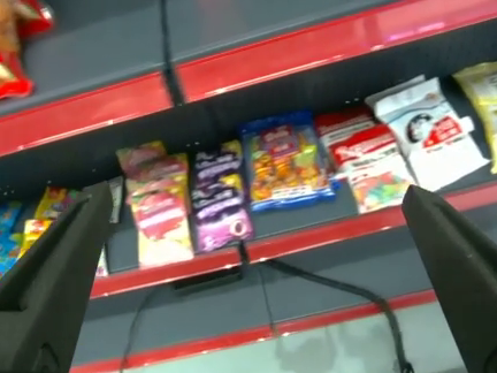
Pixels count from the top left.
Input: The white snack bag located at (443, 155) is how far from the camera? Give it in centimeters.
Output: 72.6 cm.
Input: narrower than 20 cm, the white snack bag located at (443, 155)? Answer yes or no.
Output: Yes.
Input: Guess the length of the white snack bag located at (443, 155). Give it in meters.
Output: 0.209 m.
